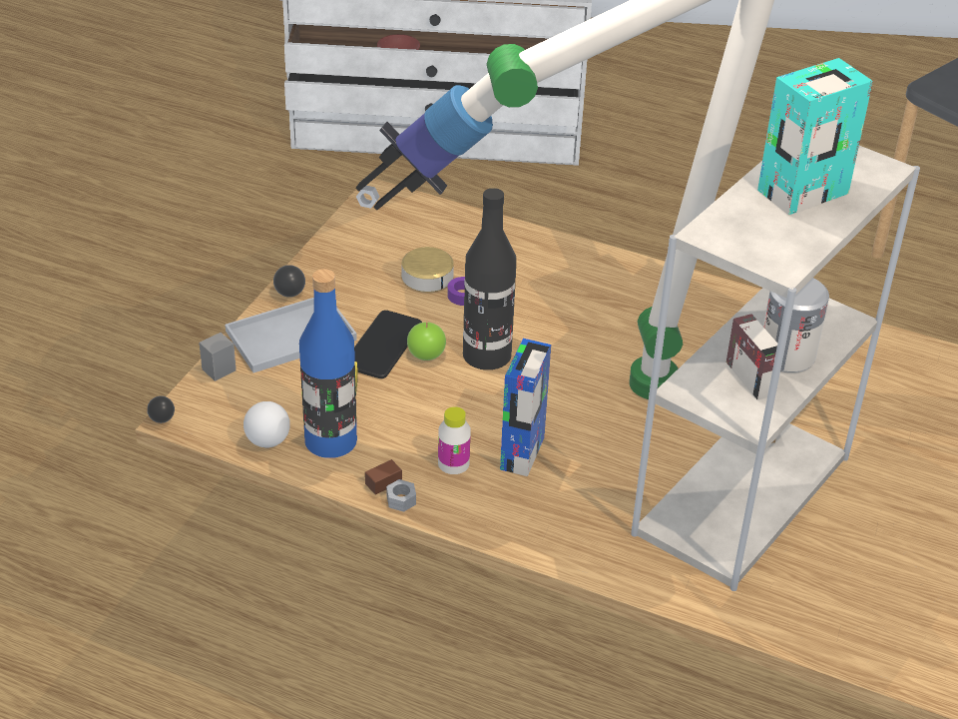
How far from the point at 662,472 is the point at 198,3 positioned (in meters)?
2.913

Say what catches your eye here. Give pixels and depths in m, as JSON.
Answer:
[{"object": "nut", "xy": [401, 500], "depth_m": 2.211}]

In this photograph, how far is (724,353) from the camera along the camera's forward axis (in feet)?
6.884

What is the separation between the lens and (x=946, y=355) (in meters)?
2.516

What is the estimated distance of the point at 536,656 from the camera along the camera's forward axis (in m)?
2.892

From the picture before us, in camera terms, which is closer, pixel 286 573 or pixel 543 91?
pixel 286 573

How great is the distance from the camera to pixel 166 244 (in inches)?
149.88

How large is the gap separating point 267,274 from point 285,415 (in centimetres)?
148.2

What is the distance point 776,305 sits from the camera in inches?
79.39

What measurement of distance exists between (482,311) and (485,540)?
0.376 meters

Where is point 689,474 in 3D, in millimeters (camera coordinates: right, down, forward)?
(299, 164, 2274)

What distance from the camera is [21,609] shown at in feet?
9.652

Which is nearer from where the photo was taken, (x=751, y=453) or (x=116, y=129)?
(x=751, y=453)

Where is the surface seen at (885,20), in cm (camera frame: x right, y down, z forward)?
(118.6, -98.8, 465.8)

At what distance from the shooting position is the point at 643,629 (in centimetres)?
294.7

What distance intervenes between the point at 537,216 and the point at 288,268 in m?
1.468

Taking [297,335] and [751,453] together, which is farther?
[297,335]

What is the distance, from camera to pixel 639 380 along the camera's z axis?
7.873 feet
